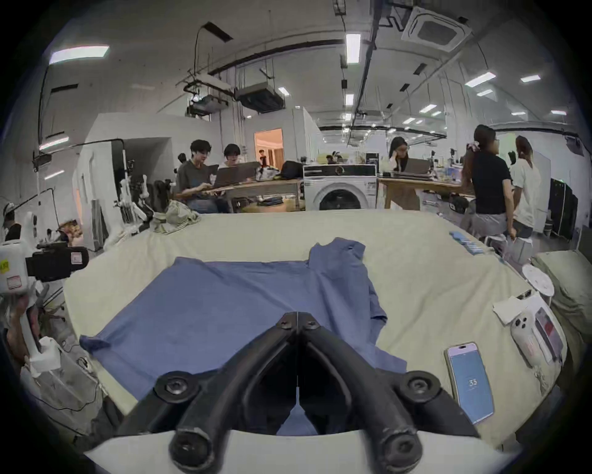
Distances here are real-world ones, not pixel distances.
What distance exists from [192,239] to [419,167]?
1964 millimetres

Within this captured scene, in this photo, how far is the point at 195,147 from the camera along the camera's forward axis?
5.050ft

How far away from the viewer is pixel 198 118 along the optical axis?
184.65 inches

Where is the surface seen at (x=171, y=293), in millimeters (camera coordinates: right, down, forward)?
(-319, 145, 360)

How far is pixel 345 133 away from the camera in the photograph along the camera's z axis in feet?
22.073

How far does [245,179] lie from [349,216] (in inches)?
48.64

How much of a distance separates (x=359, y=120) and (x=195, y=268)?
8.521 meters

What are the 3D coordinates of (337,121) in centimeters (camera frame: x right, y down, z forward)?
(182.5, -510.7, 652.7)

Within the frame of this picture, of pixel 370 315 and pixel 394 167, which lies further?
pixel 394 167

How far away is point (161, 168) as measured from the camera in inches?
157.29

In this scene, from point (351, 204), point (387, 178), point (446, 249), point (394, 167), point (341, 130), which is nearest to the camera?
point (446, 249)

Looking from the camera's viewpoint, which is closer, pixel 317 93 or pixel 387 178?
pixel 387 178

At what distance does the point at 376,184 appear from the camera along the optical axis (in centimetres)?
124.0

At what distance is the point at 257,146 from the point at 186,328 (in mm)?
6785

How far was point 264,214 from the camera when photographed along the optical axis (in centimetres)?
108.9

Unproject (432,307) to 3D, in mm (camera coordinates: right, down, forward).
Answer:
(276, 142, 266)

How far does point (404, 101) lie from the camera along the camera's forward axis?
5.419 m

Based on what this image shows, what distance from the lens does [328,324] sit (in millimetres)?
275

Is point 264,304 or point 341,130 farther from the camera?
point 341,130

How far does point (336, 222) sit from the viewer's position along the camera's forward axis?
2.693ft

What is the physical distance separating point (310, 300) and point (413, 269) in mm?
293

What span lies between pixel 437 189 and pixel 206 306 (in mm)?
1632

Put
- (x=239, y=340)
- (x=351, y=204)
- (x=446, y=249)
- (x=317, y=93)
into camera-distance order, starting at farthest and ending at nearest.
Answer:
1. (x=317, y=93)
2. (x=351, y=204)
3. (x=446, y=249)
4. (x=239, y=340)
